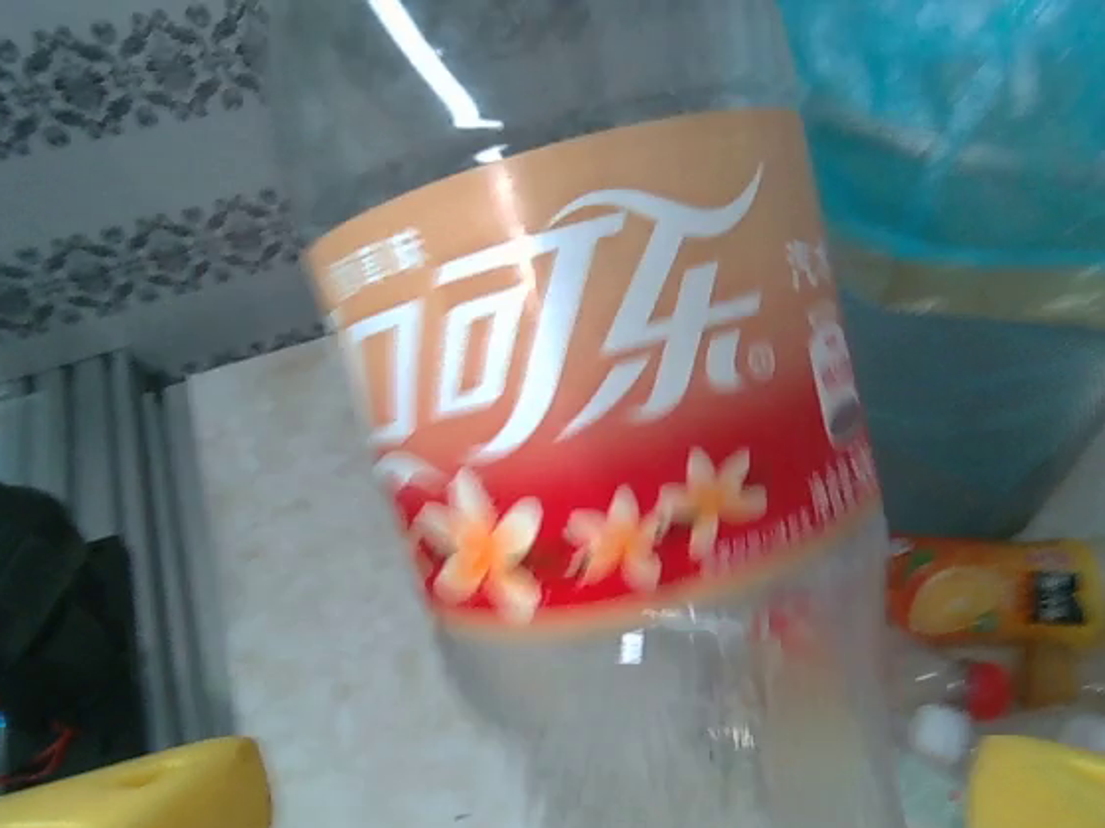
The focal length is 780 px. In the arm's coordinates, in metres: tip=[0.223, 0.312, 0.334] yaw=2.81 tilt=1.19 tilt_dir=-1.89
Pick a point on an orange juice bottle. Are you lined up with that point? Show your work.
Orange juice bottle: at (955, 591)
Spot straight below the gripper: below the picture
Offset right in the picture ~ 0.176 m
Offset up in the picture ~ 0.199 m
Picture right, in the arm's axes = (cos(yaw), sin(yaw)) = (cos(2.81), sin(2.81)) = (-0.946, 0.326)
Picture up, in the arm's axes = (-sin(yaw), cos(yaw)) = (-0.326, -0.946)
Move = offset right * picture right + offset up * picture up = 0.176 * (-0.946, 0.326) + 0.199 * (-0.326, -0.946) = (-0.231, -0.131) m
Target = tip + move = (0.223, 0.312) + (-0.231, -0.131) = (-0.008, 0.181) m
Distance to move = sqrt((-0.231)**2 + (-0.131)**2) = 0.266 m
Lined up (within 0.02 m)? 0.266 >= 0.02, so no
